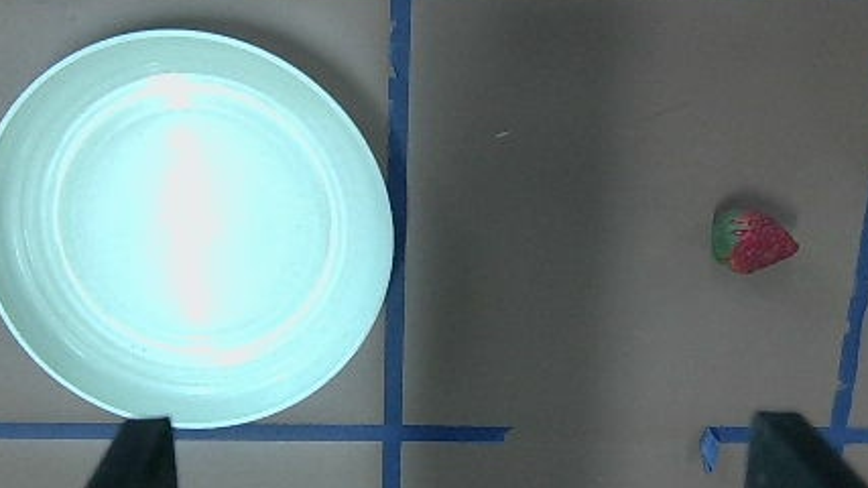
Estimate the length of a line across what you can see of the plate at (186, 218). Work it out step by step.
Actual size: about 19.7 cm
Edges: (183, 31), (183, 425)
Size in the image = 425 - 31 = 394 px
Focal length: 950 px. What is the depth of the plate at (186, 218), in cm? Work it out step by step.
Distance = focal length * actual size / size in the image = 950 * 19.7 / 394 = 47.5 cm
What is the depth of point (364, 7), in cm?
44.3
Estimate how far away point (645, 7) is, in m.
0.444
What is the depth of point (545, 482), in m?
0.517
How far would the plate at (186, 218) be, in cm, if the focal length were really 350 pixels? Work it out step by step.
Distance = focal length * actual size / size in the image = 350 * 19.7 / 394 = 17.5 cm
